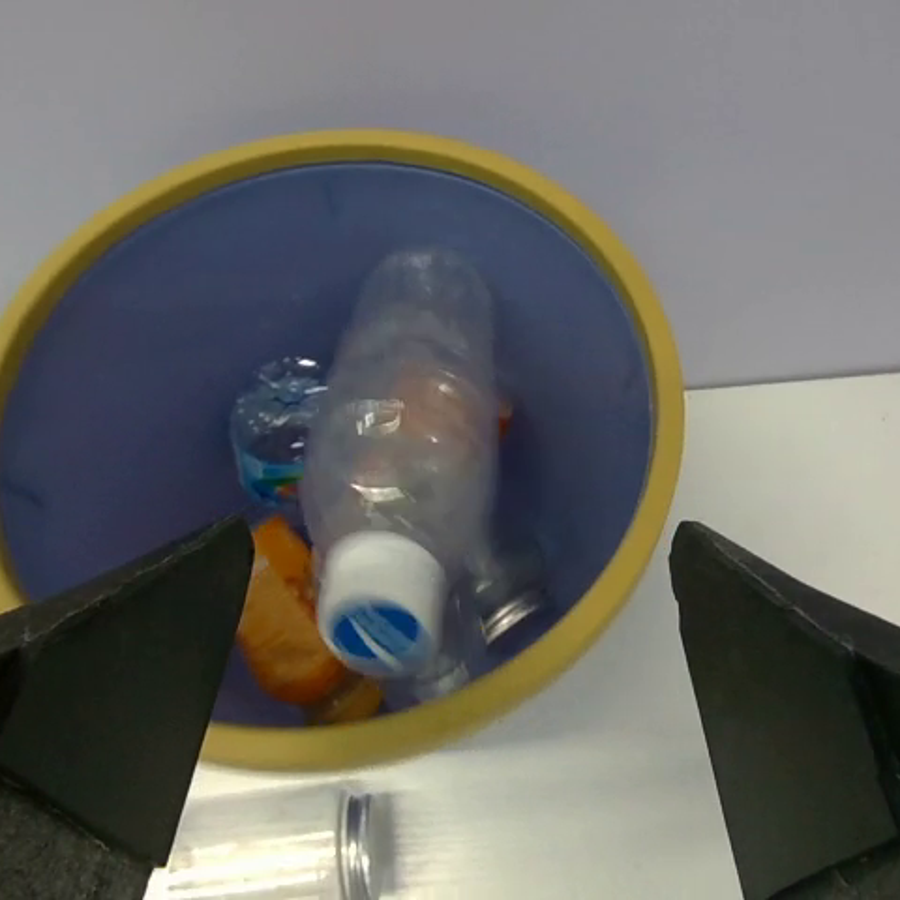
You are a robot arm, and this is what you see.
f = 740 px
> Would the fingertips stop short of the bottle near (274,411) with the gripper advancing 5 inches? Yes or no?
Yes.
> Based on the image, should the gripper go left or right to approach the bottle?
Left.
> Is the claw currently positioned left of the bin near (229,267)? Yes or no?
No.
> Moving the bin near (229,267) toward the bottle: up or down, as seen in the picture?
Down.
